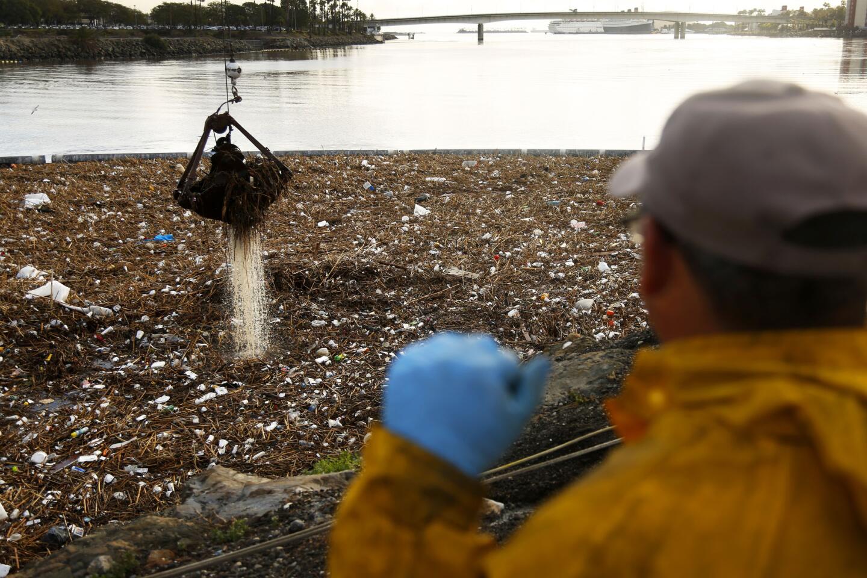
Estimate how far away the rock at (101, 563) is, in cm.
238.7
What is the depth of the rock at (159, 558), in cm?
245.9
